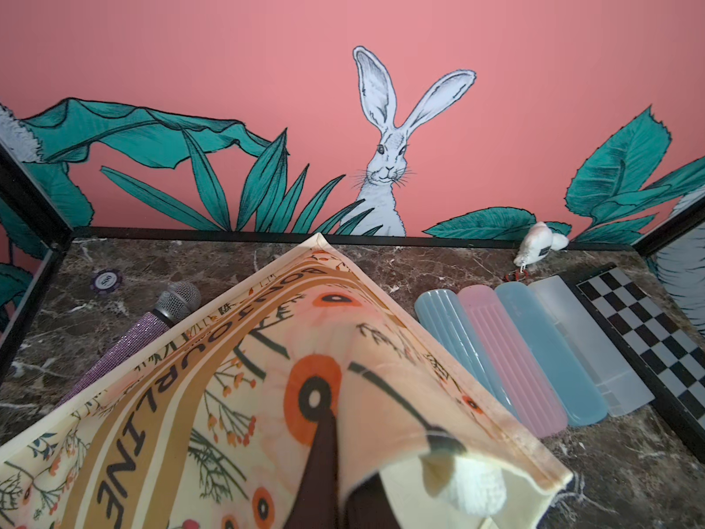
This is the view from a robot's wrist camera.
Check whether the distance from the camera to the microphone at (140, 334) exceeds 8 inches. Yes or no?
yes
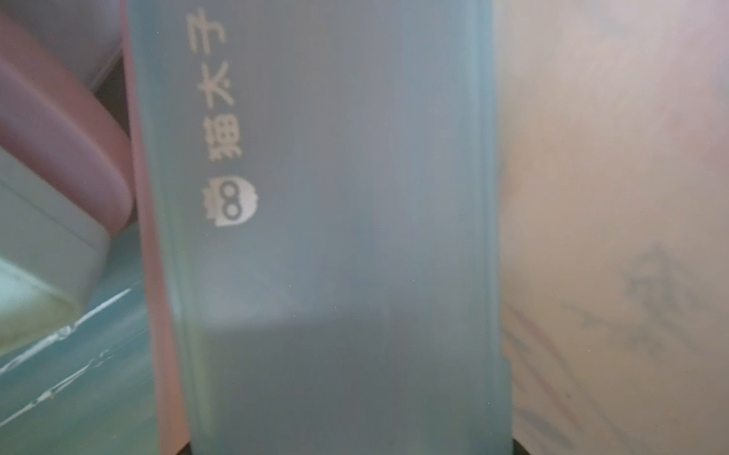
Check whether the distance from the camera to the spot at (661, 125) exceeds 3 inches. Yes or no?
yes
